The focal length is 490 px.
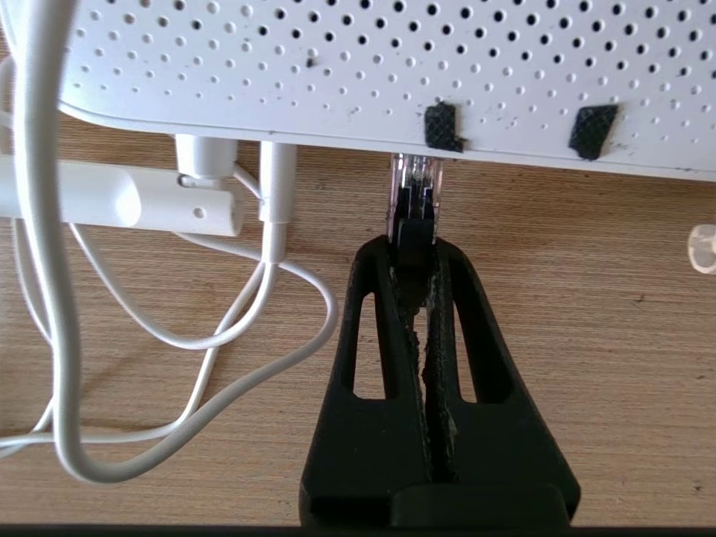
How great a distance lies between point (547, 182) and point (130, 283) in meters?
0.146

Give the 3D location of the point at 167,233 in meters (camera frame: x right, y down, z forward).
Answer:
(-0.063, -0.011, 0.161)

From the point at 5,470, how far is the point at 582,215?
0.781 ft

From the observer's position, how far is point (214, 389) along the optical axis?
0.590 ft

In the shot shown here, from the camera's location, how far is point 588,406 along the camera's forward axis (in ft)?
0.587

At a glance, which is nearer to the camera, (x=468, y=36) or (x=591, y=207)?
(x=468, y=36)

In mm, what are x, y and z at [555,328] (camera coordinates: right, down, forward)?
(71, 22, 171)

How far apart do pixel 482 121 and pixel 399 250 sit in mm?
37

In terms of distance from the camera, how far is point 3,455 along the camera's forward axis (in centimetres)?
18.5

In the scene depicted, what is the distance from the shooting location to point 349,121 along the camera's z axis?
0.112m

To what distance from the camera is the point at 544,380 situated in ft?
0.577

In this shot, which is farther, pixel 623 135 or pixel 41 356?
pixel 41 356

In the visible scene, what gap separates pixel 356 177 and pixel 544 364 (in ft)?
0.316

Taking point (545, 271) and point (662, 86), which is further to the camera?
point (545, 271)

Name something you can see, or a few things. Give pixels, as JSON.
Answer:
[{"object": "ethernet cable", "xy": [415, 201]}]

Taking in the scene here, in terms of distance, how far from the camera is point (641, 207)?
15.9 centimetres

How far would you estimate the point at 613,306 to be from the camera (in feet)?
0.556

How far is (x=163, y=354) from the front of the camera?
17.5 centimetres
